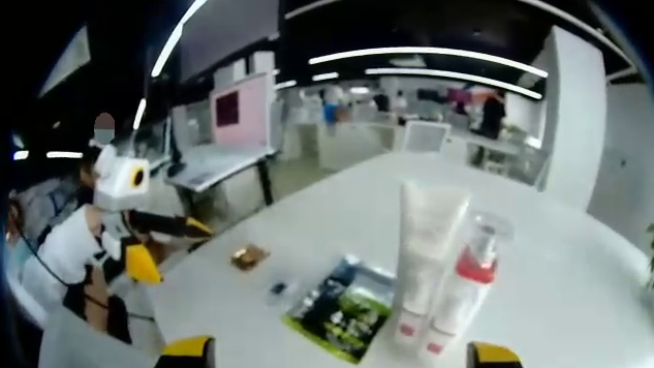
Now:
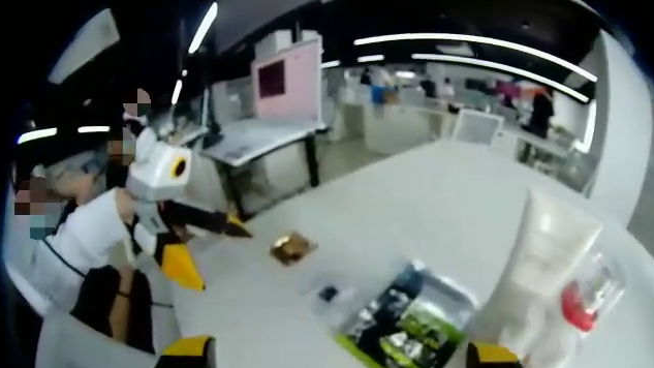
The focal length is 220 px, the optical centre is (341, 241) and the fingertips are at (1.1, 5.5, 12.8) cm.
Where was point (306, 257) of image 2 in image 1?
[260, 262]
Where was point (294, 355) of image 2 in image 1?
[254, 338]
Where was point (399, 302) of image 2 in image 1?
[336, 289]
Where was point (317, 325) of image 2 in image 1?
[270, 313]
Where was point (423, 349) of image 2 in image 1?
[356, 324]
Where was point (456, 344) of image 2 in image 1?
[386, 318]
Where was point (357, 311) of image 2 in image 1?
[301, 299]
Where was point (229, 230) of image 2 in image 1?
[190, 231]
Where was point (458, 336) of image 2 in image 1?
[387, 312]
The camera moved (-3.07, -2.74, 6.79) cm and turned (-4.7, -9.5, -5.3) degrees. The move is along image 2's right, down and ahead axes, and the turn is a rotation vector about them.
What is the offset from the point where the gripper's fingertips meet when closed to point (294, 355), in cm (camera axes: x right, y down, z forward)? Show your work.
Same point in image 1: (254, 338)
Lens distortion: large, but it mostly cancels out here
Without the rotation = (254, 338) rotated by (4.7, 9.5, 5.3) degrees = (289, 307)
Shift in y = 307 − 355 = -48 px
Pixels from centre = 307 − 241 = 66 px
Depth = (focal length × move down − pixels from centre × move ahead) ÷ shift = (220 × (-2.74) − 66 × 6.79) ÷ (-48) = (-602.8 − 448.14) ÷ (-48) = -1050.94 ÷ (-48) = 21.9 cm
Right of the camera ≈ -5.2 cm
Down from the camera ≈ 12.7 cm
From the fingertips = (right, down, depth) − fingertips = (-5.2, 12.7, 21.9) − (1.1, 5.5, 12.8) = (-6.3, 7.2, 9.1) cm
Would closing now pinch that exact spot? no
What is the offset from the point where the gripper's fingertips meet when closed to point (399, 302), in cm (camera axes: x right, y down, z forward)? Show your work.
Same point in image 1: (336, 289)
Lens distortion: too large to triangulate
Depth by eye ≈ 25.0 cm
Right of the camera ≈ 7.0 cm
Down from the camera ≈ 7.3 cm
From the fingertips = (right, down, depth) − fingertips = (7.0, 7.3, 25.0) − (1.1, 5.5, 12.8) = (5.9, 1.8, 12.2) cm
Would closing now pinch that exact spot? no
